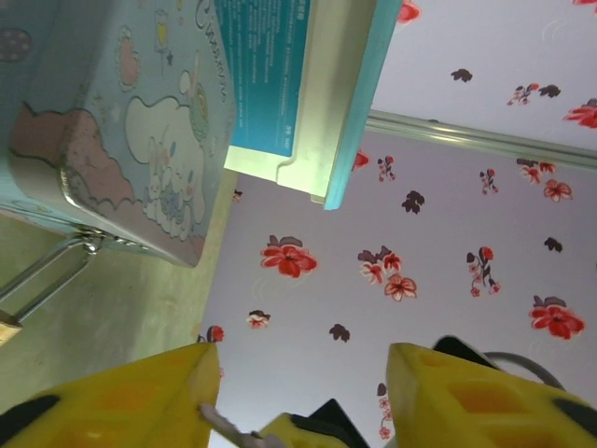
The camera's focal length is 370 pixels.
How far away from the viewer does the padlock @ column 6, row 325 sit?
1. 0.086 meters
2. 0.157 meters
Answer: 2
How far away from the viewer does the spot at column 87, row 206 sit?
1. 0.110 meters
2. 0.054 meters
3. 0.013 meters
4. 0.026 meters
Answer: 1
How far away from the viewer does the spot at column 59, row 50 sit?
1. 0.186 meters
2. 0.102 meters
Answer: 2
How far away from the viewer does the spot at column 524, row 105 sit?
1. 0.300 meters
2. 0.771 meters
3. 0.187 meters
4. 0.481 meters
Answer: 2
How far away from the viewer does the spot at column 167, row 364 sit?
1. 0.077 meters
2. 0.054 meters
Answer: 1
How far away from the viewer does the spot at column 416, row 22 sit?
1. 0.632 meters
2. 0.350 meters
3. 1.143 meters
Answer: 1
